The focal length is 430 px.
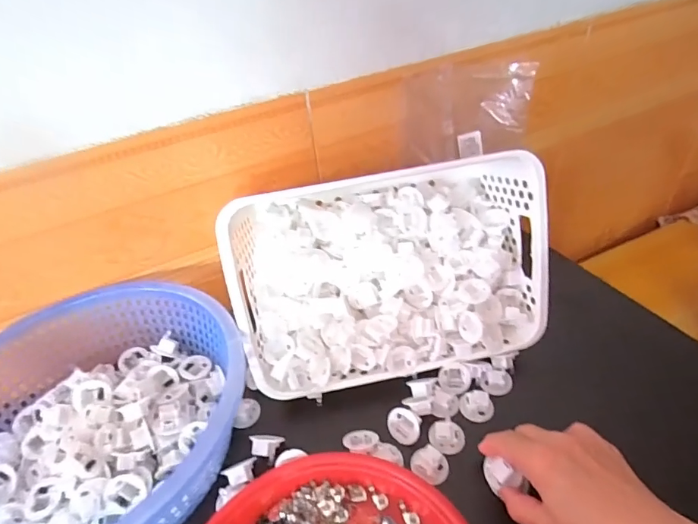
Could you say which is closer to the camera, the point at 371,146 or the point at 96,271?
the point at 96,271

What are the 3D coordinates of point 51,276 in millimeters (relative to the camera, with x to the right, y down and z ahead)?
(-312, 15, 453)

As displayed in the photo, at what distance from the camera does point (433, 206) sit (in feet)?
1.547

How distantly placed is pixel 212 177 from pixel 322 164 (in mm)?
135

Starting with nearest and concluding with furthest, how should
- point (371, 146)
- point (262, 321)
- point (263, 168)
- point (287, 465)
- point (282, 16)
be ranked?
point (287, 465) < point (262, 321) < point (263, 168) < point (371, 146) < point (282, 16)

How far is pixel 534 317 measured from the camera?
1.506 ft

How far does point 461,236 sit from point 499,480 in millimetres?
244

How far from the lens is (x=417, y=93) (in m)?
0.538

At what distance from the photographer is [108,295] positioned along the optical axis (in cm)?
46.2

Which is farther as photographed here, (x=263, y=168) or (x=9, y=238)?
(x=263, y=168)

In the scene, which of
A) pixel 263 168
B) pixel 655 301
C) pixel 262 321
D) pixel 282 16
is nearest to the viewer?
pixel 262 321

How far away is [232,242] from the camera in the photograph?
1.307 feet

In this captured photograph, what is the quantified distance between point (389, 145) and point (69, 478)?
49.1 centimetres

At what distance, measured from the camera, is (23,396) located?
0.448 m

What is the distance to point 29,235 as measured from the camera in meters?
0.418

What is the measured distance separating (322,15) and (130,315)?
1.134 m

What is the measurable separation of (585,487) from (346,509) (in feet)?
0.626

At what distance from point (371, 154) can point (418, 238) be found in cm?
15.2

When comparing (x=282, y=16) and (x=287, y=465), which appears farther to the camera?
(x=282, y=16)

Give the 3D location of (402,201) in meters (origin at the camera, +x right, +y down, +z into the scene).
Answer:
(0.059, -0.067, 0.477)

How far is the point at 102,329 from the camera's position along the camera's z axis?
19.15 inches

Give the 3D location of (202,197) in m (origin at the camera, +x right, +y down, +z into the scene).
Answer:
(-0.165, -0.074, 0.488)

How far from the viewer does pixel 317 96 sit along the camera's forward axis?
49.0 centimetres
